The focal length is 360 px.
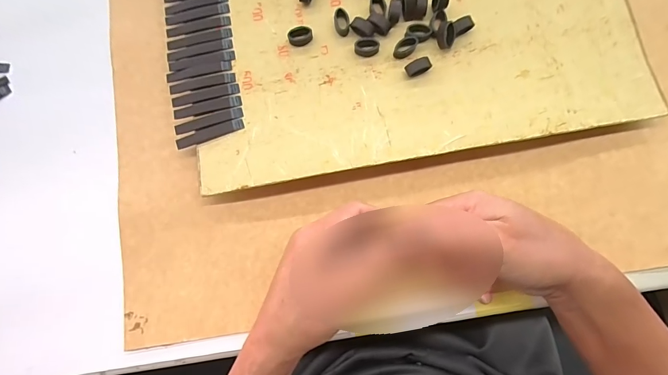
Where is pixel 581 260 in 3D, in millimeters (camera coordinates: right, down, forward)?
(159, 47, 231)

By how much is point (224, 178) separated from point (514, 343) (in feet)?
1.205

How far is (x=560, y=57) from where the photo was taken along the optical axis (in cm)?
31.9

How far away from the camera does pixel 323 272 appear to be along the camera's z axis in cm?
24.2

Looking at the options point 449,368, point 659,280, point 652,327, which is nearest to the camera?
point 652,327

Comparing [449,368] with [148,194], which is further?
[449,368]

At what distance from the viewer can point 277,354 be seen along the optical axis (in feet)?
0.779

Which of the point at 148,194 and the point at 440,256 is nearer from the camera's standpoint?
the point at 440,256

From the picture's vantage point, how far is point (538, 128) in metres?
0.303

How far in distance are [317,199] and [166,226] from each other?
0.134 meters

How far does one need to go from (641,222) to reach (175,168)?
40.9 cm

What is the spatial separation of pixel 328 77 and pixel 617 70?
256 millimetres

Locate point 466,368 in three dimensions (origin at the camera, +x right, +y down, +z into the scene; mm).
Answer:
(146, 200, 395)

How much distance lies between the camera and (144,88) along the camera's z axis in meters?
0.335

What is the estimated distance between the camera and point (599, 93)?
31.2 centimetres

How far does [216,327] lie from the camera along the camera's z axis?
30.1 cm

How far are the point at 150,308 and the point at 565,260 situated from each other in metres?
0.318

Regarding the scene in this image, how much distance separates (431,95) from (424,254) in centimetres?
14.0

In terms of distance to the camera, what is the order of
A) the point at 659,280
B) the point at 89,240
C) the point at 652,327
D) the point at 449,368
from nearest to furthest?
the point at 652,327 → the point at 659,280 → the point at 449,368 → the point at 89,240

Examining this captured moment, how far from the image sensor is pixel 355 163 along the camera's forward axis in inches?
11.72

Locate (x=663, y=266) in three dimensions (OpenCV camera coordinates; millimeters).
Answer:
(278, 67, 303)

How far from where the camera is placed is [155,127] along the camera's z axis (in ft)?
1.082

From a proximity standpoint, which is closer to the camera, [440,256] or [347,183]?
[440,256]
